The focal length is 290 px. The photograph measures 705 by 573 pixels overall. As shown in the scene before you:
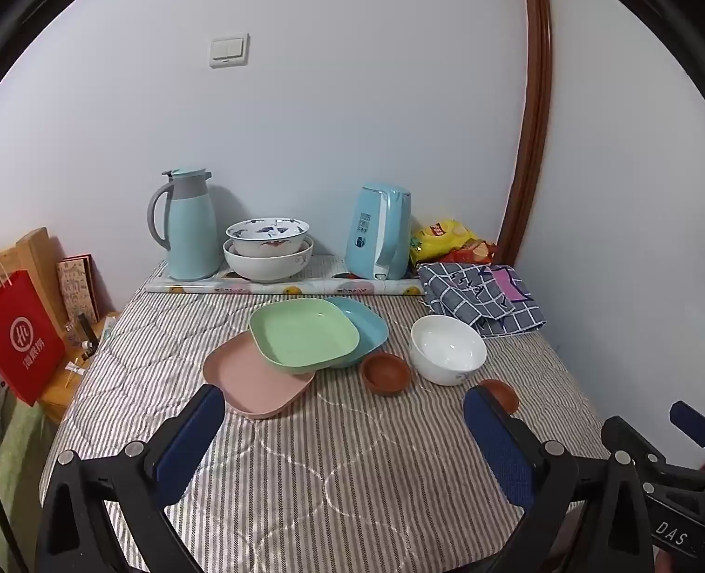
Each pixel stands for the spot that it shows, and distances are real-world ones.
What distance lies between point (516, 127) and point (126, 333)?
3.510ft

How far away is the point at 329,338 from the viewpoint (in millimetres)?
409

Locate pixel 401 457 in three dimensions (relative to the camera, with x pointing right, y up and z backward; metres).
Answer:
(0.060, -0.201, -0.293)

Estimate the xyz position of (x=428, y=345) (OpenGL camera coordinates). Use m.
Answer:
(0.121, -0.093, -0.441)

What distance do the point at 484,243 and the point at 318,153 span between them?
450 mm

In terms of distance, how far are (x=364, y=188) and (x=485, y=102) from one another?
444 millimetres

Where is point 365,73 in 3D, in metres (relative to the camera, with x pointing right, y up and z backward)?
(0.033, 0.501, -0.537)

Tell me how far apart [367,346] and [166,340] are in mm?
341

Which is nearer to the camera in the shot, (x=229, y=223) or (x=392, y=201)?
(x=392, y=201)

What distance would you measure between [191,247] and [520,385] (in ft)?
2.253

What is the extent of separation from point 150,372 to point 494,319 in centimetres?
63.5

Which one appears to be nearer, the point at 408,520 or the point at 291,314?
the point at 408,520

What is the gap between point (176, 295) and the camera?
512 millimetres

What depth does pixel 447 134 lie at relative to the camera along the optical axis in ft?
2.092

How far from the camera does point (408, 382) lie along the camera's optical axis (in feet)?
1.192

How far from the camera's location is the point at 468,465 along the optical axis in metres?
0.283

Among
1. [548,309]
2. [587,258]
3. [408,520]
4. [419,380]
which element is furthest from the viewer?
[548,309]

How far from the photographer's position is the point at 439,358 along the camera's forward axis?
432mm

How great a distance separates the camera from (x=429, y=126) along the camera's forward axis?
2.044 feet

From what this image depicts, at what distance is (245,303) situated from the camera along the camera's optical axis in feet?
1.701

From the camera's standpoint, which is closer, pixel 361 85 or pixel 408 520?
pixel 408 520

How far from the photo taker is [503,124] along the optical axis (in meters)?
0.632

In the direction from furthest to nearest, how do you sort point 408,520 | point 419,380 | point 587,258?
point 587,258 > point 419,380 > point 408,520
